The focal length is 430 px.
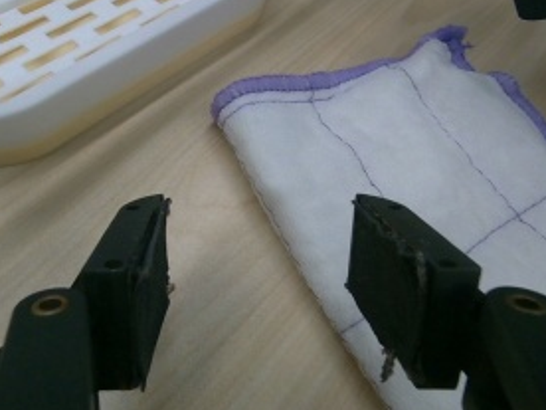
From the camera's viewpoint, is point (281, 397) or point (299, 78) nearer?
point (281, 397)

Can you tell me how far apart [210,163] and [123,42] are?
5.2 centimetres

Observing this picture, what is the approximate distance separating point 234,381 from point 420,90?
5.76 inches

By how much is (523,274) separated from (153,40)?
156mm

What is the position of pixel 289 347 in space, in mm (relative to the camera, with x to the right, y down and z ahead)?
(5, 42, 130)

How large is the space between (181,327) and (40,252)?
0.162 ft

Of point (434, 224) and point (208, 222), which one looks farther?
point (434, 224)

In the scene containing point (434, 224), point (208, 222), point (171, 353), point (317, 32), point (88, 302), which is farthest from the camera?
point (317, 32)

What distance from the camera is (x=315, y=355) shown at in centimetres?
13.1

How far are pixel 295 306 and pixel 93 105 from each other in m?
0.096

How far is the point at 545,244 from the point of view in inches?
6.76

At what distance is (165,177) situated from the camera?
0.148m

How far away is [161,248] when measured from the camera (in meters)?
0.087

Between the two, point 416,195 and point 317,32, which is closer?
point 416,195

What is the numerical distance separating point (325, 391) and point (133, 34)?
0.132 m

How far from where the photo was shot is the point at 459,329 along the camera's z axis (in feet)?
0.244

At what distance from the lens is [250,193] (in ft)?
0.504

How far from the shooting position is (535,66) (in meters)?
0.228

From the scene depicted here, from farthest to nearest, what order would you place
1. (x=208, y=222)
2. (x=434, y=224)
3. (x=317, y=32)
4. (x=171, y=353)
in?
(x=317, y=32)
(x=434, y=224)
(x=208, y=222)
(x=171, y=353)

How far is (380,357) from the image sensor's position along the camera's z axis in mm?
130

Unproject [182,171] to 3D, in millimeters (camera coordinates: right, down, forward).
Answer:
(-33, -12, 151)

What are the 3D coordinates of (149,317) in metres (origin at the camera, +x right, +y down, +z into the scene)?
(-0.023, 0.021, 0.077)

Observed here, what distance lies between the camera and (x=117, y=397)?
0.113m
